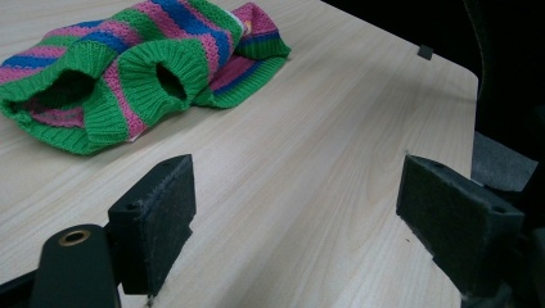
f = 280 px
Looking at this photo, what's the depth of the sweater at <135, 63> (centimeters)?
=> 18.1 centimeters.
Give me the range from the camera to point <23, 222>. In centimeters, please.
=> 13.8 centimeters.
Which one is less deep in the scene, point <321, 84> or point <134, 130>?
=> Point <134, 130>.
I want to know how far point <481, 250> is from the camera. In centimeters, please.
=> 6.6 centimeters.
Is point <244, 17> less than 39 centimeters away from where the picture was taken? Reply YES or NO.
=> YES.
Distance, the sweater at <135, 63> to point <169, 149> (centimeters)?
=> 6.0 centimeters.
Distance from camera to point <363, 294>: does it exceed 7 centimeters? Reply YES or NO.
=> YES.
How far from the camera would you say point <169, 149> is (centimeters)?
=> 18.9 centimeters.
